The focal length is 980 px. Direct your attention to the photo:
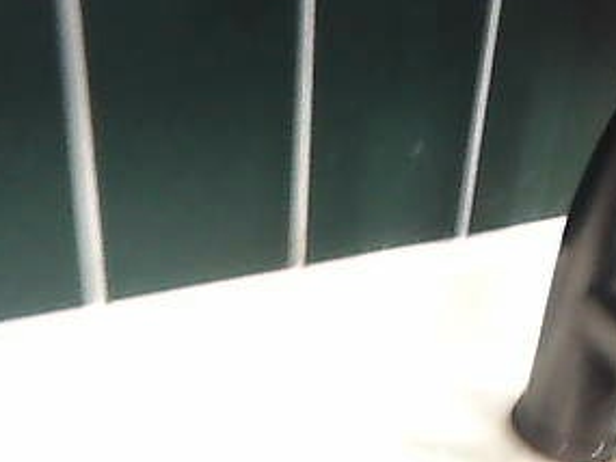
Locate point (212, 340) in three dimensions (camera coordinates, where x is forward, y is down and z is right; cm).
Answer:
(37.2, 4.1, -3.6)

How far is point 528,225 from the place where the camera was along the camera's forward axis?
43.0cm

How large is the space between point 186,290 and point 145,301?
0.016 m

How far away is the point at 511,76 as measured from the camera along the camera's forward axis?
387 mm

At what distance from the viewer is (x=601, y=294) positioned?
33.4 cm

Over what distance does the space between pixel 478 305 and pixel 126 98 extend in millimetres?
176

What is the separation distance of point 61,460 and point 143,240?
8.8cm

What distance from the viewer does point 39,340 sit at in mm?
349

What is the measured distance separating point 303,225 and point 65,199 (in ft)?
0.292

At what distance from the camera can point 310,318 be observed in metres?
0.386

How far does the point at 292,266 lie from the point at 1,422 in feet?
0.390

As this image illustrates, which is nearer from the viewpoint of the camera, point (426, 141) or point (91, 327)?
point (91, 327)

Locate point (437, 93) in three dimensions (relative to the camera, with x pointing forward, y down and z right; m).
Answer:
(0.376, -0.052, 0.049)

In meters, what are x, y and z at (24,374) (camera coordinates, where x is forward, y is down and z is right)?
(0.348, 0.050, -0.096)

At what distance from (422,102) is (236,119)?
2.91 inches

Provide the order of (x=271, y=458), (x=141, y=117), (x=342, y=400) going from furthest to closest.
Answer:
(x=342, y=400), (x=271, y=458), (x=141, y=117)

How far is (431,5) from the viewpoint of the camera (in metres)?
0.358

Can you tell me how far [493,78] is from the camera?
384mm

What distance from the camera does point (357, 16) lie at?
34.8cm

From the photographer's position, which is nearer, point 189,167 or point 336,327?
point 189,167

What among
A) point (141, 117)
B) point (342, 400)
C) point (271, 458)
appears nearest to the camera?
point (141, 117)

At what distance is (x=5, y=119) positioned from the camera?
1.035ft

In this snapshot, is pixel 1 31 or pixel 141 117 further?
pixel 141 117
